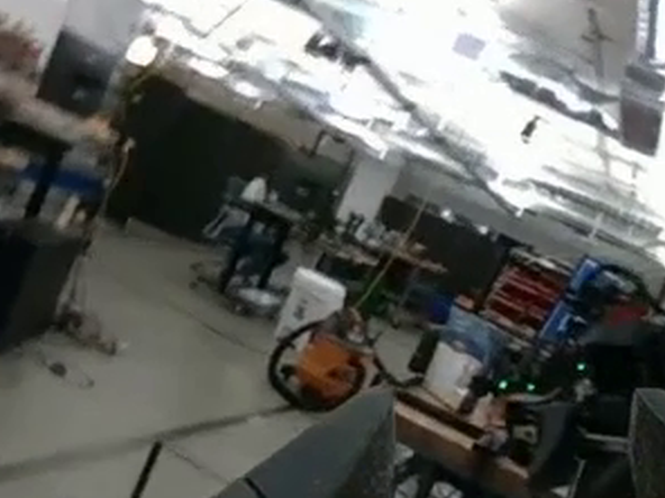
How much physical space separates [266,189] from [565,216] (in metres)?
2.41

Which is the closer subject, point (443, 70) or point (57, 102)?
point (57, 102)

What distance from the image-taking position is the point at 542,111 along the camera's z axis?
5558 mm

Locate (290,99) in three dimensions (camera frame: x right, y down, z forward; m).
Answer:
(-0.308, -1.214, 6.171)

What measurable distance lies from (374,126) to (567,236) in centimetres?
179.5

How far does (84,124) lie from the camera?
4.83m

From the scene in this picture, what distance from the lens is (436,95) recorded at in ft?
19.14

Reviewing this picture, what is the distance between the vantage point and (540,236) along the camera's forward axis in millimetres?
5469

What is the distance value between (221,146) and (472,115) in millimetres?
2067

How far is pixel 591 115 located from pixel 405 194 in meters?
1.57

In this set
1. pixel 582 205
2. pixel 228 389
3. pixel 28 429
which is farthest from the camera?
pixel 582 205

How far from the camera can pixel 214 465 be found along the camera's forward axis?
3444mm

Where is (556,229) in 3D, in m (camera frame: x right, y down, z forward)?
(1.721, -0.154, 5.437)

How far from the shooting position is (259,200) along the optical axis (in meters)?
6.12

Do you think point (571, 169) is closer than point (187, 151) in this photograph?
Yes

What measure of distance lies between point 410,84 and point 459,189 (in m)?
0.94

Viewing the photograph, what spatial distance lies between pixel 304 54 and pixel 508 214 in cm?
210.2

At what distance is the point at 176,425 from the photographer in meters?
3.77

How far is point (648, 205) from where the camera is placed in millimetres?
5170

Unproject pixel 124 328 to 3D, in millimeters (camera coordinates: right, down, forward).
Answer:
(-1328, 529, 5021)

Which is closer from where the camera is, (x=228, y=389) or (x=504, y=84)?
(x=228, y=389)

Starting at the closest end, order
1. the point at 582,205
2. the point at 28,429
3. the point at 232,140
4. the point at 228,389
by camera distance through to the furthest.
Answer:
the point at 28,429, the point at 228,389, the point at 582,205, the point at 232,140

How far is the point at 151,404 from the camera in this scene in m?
3.88
